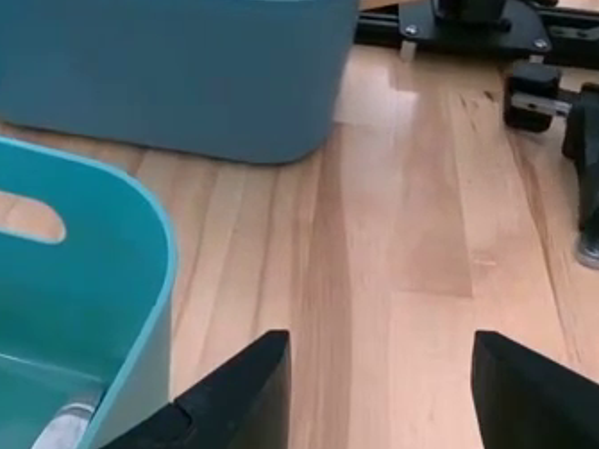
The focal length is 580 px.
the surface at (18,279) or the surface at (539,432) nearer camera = The surface at (539,432).
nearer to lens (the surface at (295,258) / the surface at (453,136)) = The surface at (295,258).
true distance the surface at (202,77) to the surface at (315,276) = 12.6cm.
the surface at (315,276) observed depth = 31.3cm.
